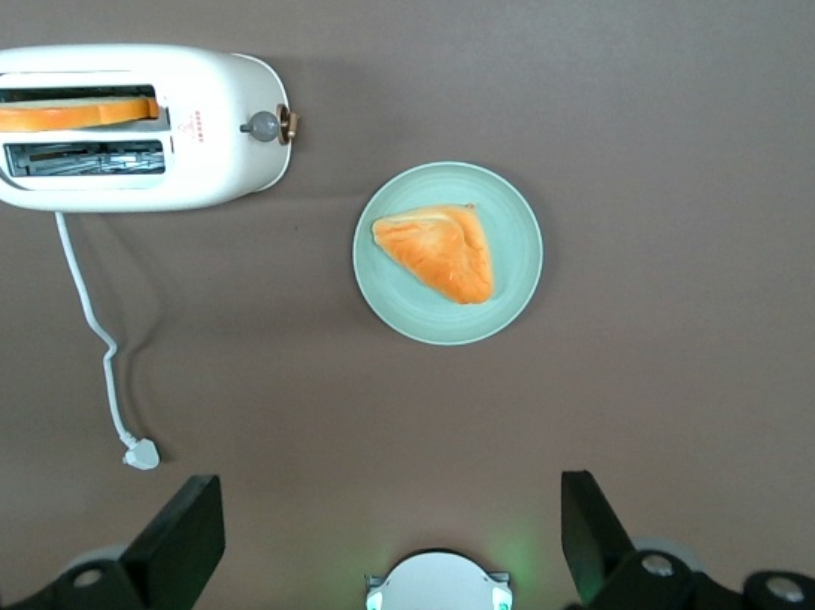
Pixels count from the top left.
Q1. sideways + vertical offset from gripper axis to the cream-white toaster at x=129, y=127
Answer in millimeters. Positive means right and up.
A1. (-231, 126)

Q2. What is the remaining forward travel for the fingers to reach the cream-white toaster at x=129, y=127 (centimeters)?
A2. 31.1

